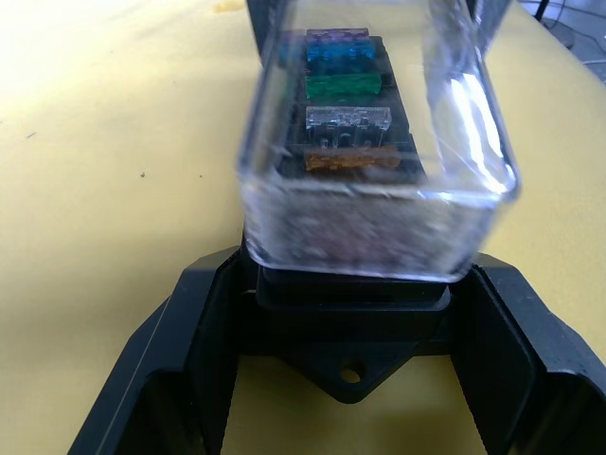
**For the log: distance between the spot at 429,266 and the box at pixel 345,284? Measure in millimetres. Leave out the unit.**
15

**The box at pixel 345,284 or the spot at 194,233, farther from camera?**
spot at 194,233

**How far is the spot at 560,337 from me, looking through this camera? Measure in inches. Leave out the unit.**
2.3

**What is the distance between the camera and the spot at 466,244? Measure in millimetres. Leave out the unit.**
62

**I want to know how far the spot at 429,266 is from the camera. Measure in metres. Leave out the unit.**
0.065

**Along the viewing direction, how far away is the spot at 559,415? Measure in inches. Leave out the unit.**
2.2

